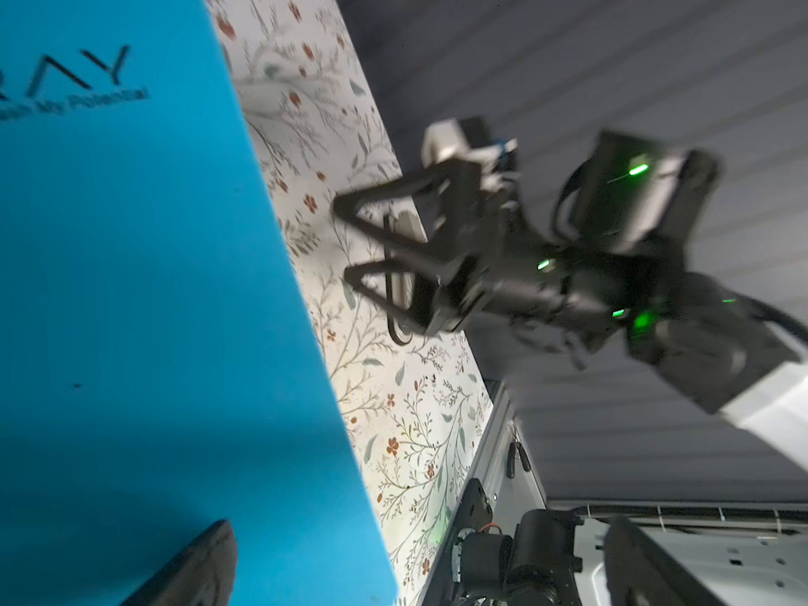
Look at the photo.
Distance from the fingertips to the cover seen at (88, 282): 10 cm.
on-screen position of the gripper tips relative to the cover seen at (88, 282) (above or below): Below.
